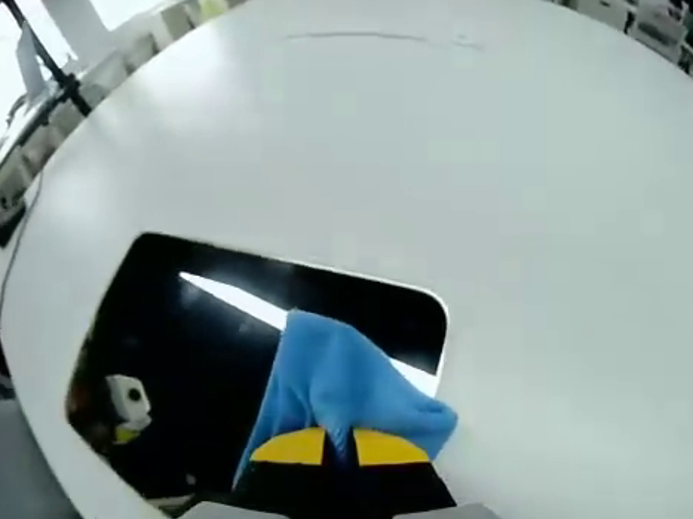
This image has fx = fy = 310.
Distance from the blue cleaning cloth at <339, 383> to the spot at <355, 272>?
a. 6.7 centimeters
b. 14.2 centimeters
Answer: a
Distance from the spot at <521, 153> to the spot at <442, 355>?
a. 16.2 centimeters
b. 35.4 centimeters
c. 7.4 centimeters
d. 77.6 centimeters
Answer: a
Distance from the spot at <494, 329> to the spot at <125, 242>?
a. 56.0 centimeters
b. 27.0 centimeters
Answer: b
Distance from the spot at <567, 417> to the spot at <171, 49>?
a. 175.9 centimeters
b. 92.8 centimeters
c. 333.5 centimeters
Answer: b
